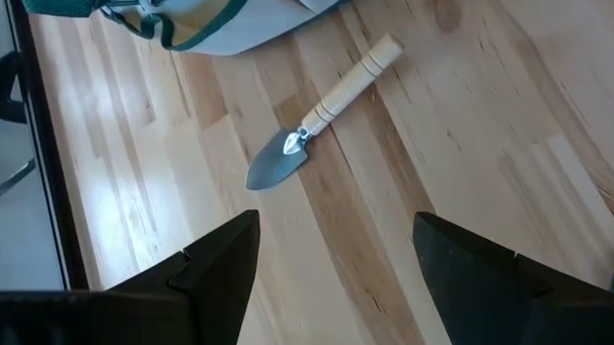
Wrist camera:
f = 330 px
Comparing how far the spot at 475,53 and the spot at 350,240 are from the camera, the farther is the spot at 350,240.
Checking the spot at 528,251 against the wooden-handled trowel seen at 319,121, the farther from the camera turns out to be the wooden-handled trowel seen at 319,121.
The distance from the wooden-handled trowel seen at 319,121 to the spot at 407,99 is 6.8 cm.
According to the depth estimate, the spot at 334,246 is 26.2 cm from the camera.
